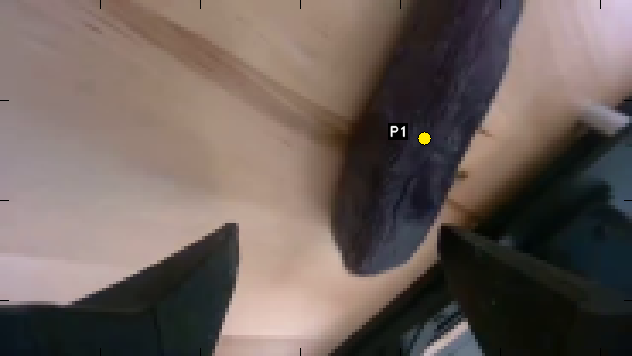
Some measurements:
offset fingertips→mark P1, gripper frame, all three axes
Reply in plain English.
2.6 cm right, 3.2 cm up and 0.6 cm forward in the gripper frame.
